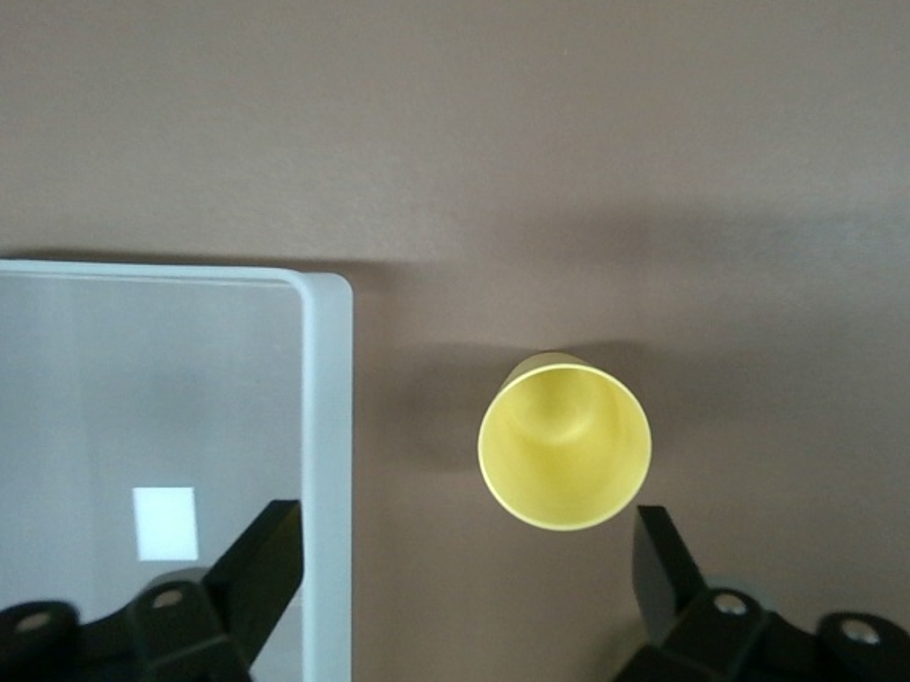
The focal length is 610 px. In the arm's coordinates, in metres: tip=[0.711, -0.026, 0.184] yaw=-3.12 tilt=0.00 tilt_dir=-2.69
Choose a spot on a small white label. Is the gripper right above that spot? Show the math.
Small white label: pixel (163, 524)
Spot straight below the gripper: (488, 392)
Gap right in the picture ≈ -0.196 m
Gap up in the picture ≈ -0.078 m
Picture right, in the arm's axes = (cos(yaw), sin(yaw)) = (cos(-3.12), sin(-3.12)) = (-1.000, -0.022)
Picture up, in the arm's axes = (-sin(yaw), cos(yaw)) = (0.022, -1.000)
Move = gap right * picture right + gap up * picture up = -0.196 * (-1.000, -0.022) + (-0.078) * (0.022, -1.000) = (0.194, 0.082) m
Target = tip + move = (0.711, -0.026) + (0.194, 0.082) = (0.905, 0.056) m
Length of the move = sqrt(0.194^2 + 0.082^2) = 0.211 m
Lined up (within 0.02 m)? 0.211 >= 0.02, so no
